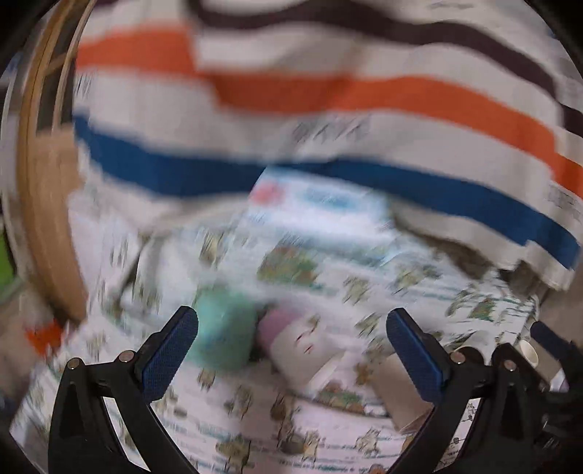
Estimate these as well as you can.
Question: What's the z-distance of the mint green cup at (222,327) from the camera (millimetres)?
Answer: 243 mm

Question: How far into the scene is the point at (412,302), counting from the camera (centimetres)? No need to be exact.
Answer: 30 cm

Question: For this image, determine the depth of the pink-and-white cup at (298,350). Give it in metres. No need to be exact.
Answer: 0.24 m

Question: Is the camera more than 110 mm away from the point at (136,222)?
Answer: Yes

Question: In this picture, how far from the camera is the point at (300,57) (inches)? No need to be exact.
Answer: 8 in

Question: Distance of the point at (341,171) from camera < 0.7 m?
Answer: Yes

